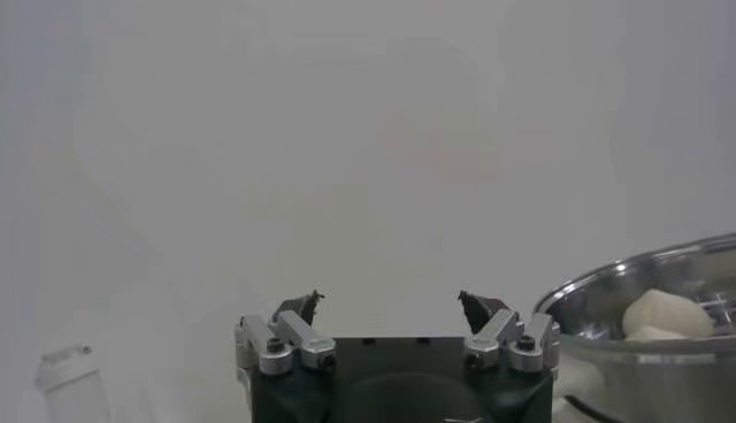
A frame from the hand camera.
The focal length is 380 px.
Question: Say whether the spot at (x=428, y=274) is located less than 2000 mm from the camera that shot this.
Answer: yes

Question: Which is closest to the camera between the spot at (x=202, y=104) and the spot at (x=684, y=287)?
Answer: the spot at (x=684, y=287)

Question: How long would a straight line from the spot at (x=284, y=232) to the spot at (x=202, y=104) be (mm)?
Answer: about 247 mm

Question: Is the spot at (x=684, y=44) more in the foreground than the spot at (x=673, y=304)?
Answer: no

